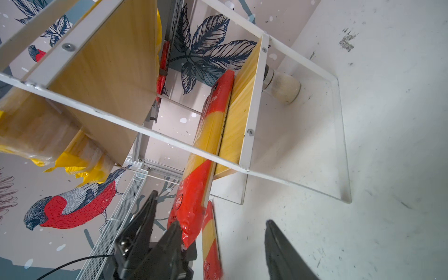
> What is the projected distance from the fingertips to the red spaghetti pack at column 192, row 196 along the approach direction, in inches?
3.8 inches forward.
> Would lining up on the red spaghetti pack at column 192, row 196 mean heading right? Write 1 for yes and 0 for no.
0
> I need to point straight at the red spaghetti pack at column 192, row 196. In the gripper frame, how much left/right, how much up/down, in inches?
1.6 inches left, then 3.0 inches down.
